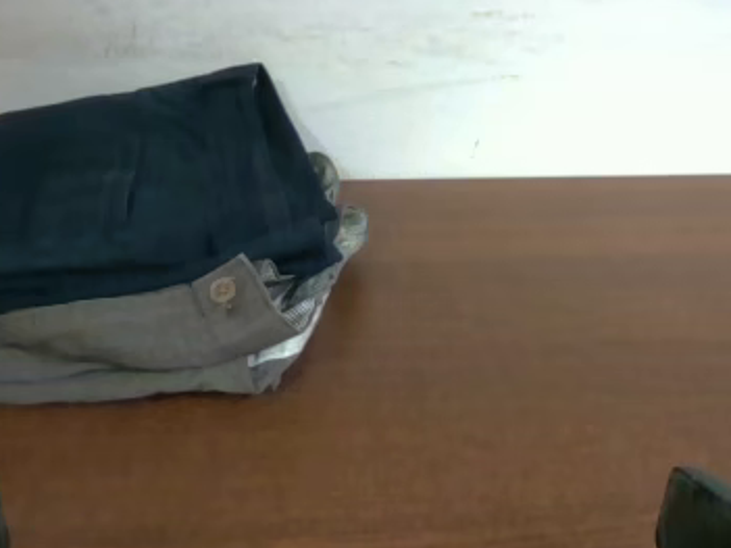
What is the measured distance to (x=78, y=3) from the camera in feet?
1.758

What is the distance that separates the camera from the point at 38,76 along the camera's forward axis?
0.563m

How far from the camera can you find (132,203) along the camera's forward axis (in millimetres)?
423

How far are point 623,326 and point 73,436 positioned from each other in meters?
0.330

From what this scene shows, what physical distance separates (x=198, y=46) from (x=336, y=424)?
361 millimetres

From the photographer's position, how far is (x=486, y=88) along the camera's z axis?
592mm

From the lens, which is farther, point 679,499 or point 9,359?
point 9,359

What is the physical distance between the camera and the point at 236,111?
1.682ft

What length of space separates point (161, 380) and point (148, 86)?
31.7cm

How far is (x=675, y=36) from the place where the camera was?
579mm

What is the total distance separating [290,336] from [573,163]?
0.381 metres

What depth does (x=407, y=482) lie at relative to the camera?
32.1 centimetres

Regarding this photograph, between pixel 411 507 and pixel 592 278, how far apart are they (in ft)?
0.803

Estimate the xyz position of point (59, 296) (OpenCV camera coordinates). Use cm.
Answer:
(-16.7, 1.2, 36.1)

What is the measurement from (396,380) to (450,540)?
4.25 inches

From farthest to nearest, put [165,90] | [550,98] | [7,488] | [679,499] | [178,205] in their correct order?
[550,98], [165,90], [178,205], [7,488], [679,499]

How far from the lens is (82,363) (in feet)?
1.170

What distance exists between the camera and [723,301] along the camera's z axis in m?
0.460

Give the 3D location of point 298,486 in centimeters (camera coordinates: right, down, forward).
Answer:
(-3.2, 10.0, 31.7)

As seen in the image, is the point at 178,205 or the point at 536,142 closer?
the point at 178,205

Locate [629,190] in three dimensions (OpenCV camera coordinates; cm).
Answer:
(23.6, -7.5, 61.3)

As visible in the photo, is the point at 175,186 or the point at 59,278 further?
the point at 175,186

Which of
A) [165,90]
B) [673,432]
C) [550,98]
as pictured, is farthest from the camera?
[550,98]
